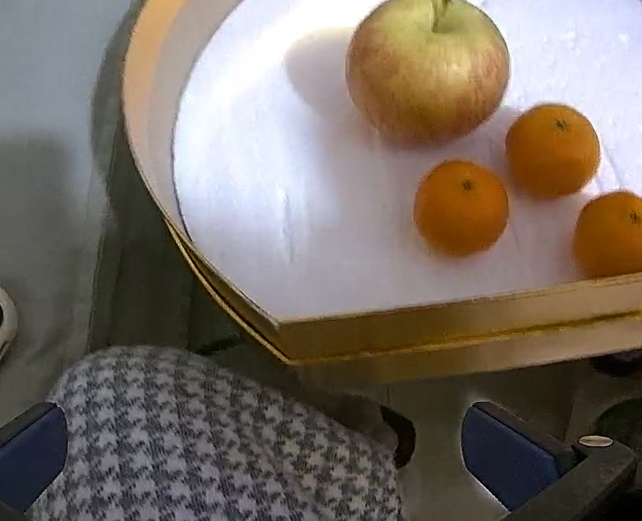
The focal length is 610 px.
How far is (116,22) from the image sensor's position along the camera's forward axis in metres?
0.38

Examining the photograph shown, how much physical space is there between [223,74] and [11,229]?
0.510 ft

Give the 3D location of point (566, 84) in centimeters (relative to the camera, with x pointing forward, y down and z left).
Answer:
(31.2, -9.8, -13.9)

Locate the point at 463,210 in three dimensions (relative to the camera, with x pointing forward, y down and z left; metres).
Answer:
(0.251, -0.021, -0.060)

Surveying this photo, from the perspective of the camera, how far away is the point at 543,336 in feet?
0.74

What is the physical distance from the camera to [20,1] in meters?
0.41

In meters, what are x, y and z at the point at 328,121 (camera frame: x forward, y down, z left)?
(0.320, -0.074, -0.005)

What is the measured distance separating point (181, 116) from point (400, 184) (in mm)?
132

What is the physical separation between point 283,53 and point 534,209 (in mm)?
170

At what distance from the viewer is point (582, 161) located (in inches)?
10.15

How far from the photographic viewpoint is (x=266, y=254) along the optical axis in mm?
290

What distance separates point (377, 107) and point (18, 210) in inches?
8.46

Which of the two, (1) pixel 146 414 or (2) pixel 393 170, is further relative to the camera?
(2) pixel 393 170

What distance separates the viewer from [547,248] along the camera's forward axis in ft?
0.89

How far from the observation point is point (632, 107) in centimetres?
30.1

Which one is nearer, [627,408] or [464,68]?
[464,68]

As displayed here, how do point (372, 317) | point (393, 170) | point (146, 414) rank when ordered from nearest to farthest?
point (372, 317) → point (146, 414) → point (393, 170)

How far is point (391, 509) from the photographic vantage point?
10.53 inches

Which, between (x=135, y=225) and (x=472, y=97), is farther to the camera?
(x=135, y=225)

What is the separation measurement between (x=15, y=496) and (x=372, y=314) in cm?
12.7

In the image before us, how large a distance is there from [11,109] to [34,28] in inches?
3.06

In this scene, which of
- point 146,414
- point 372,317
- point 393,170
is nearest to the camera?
point 372,317

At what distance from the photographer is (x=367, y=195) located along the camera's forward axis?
0.30m
